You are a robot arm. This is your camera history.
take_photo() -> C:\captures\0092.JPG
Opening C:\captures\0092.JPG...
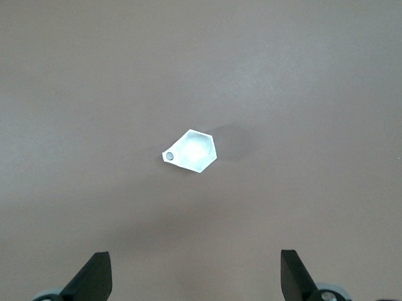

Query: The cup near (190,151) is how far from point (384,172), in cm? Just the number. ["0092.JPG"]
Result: 44.9
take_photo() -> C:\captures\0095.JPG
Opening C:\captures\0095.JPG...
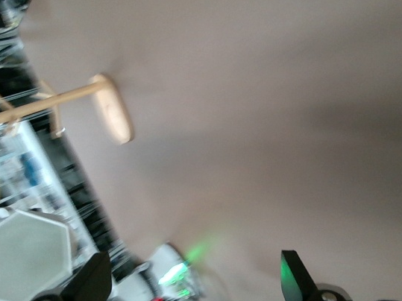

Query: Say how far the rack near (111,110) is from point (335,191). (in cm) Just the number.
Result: 68.4
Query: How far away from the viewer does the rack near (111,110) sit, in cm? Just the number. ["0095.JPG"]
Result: 88.6
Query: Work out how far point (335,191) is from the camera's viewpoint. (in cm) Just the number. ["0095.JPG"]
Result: 42.3
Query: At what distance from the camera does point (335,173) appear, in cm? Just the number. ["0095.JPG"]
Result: 40.9
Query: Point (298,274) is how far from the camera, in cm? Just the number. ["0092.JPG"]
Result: 12.1
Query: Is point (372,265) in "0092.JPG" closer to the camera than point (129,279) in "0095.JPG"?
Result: Yes.
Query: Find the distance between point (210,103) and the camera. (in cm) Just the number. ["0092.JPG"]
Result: 66.0
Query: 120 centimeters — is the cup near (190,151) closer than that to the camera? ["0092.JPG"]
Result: Yes.
